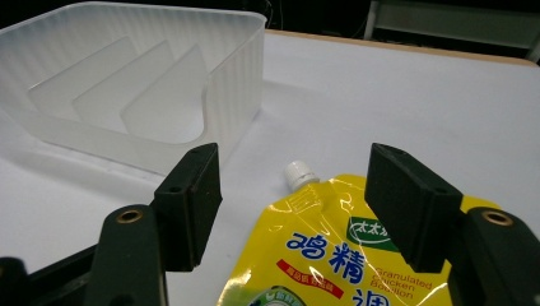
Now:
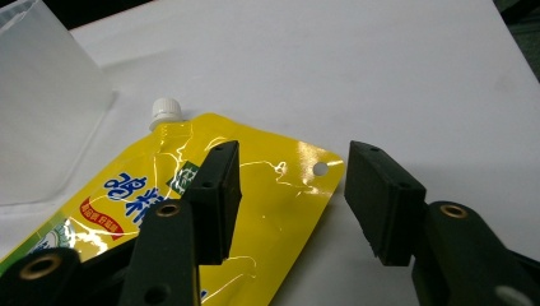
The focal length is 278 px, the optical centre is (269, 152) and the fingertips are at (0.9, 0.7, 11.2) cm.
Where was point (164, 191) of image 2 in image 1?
[352, 246]
